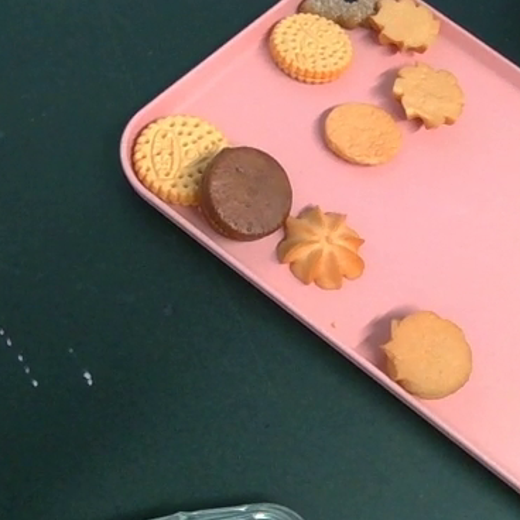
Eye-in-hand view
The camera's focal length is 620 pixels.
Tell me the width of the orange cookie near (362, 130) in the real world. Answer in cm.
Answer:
I'd put it at 4.3 cm.
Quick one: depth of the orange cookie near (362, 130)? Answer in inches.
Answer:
13.2 in or so.
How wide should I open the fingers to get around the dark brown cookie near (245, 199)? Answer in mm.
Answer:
I'd estimate 42 mm.
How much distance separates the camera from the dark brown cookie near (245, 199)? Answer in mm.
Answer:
Estimated at 281 mm.
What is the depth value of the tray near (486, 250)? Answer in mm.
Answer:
Somewhere near 327 mm.
